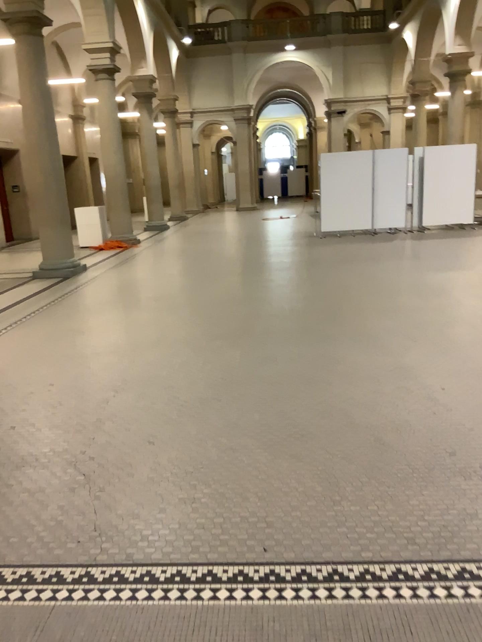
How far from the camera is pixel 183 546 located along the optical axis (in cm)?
229

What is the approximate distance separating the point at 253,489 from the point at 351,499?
0.48m

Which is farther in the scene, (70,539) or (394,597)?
(70,539)

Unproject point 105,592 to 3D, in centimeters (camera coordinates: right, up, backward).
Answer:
(-52, -107, -207)

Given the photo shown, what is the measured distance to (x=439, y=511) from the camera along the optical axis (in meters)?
2.43

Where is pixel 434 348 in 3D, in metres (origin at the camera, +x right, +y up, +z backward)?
(1.65, -0.29, -4.55)

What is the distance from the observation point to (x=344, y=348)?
4695mm

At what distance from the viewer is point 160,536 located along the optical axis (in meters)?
2.37

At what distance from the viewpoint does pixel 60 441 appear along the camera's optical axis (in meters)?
3.32

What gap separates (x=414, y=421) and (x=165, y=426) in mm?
1564

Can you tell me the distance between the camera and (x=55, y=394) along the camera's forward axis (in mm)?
4113

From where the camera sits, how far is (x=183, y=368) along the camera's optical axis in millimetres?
4477

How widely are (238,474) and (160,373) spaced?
173 centimetres

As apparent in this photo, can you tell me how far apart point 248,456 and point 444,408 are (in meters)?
1.36

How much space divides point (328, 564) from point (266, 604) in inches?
12.7

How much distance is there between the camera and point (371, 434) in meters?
3.19

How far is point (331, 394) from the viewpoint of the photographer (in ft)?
12.5

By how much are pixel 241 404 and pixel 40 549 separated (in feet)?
5.56

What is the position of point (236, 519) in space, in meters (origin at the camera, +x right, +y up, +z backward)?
(-0.02, -0.94, -2.46)
